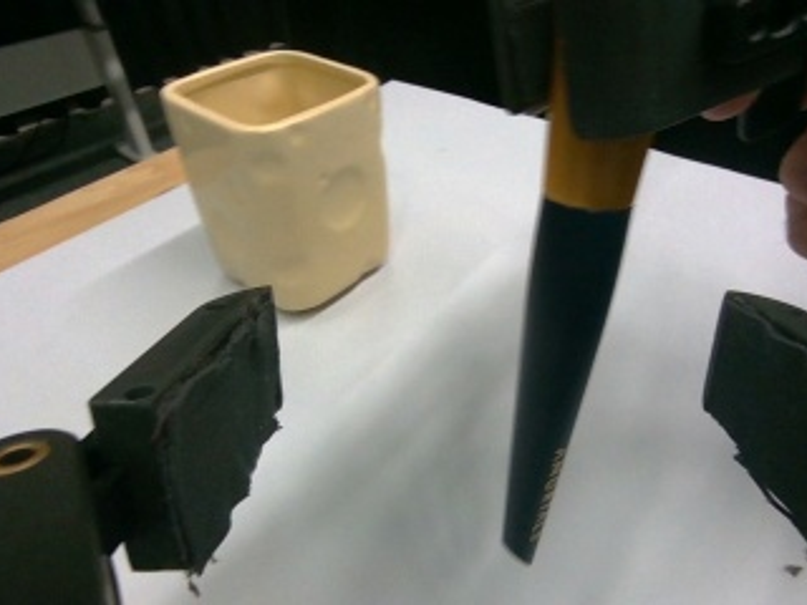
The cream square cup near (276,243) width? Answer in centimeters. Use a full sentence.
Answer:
To grasp the cream square cup near (276,243), the gripper must open about 9.7 centimeters.
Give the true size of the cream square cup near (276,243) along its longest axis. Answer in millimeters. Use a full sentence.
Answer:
The span of the cream square cup near (276,243) along its longest direction is 137 millimeters.
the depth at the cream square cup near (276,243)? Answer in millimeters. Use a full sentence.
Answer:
Looking through the camera, the cream square cup near (276,243) is about 265 millimeters away.
